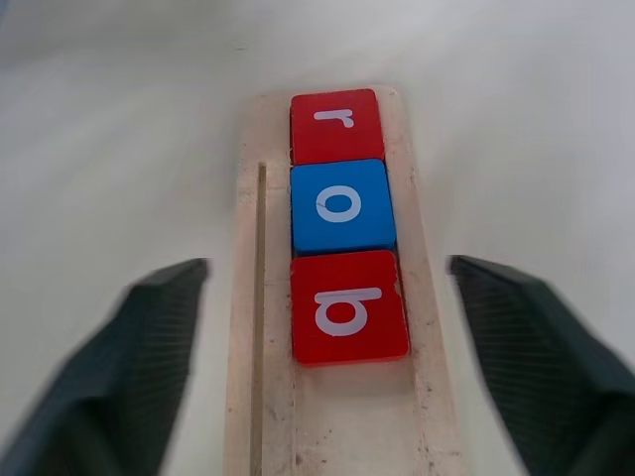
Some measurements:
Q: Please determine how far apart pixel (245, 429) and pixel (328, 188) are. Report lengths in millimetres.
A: Approx. 76 millimetres
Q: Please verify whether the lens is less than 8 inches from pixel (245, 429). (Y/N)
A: Y
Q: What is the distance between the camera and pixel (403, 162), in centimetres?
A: Approx. 14.3 centimetres
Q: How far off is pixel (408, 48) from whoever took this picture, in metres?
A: Approx. 0.176 metres
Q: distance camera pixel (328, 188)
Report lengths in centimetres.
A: Approx. 12.8 centimetres
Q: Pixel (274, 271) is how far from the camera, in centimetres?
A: Approx. 12.4 centimetres
